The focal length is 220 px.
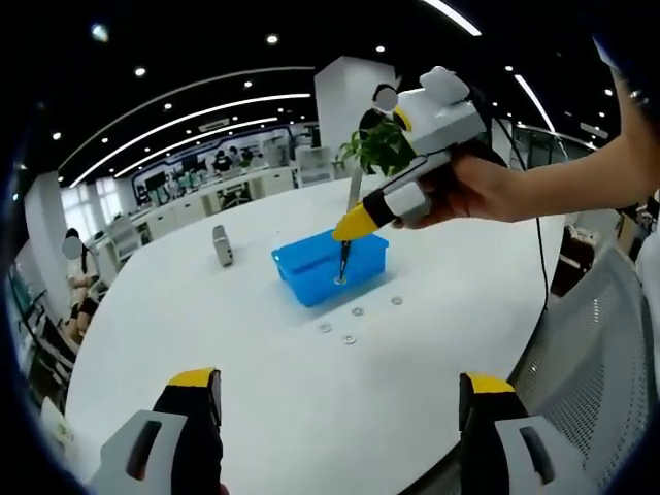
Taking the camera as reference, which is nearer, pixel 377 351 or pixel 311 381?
pixel 311 381

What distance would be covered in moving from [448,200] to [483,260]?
0.844 feet

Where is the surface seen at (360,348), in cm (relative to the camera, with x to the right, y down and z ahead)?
(2.1, 9.3, 24.1)

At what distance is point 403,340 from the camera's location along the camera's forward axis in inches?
9.54

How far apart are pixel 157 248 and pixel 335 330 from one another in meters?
0.878

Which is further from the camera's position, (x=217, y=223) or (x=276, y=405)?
(x=217, y=223)

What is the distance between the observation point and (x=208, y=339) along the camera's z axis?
0.262m

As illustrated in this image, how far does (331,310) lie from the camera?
300 mm

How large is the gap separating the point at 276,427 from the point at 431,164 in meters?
0.271

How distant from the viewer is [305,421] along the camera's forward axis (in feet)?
0.552

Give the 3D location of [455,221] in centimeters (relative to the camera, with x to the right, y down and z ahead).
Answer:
(31.7, -13.2, 54.3)

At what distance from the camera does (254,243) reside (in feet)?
1.752

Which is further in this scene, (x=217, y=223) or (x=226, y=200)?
(x=226, y=200)

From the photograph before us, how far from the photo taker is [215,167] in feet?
13.990

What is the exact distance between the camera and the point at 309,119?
4.662 m

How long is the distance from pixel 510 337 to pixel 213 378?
311mm

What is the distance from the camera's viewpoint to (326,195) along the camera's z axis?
0.883 meters

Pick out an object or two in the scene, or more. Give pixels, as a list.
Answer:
- tweezers (342,261)
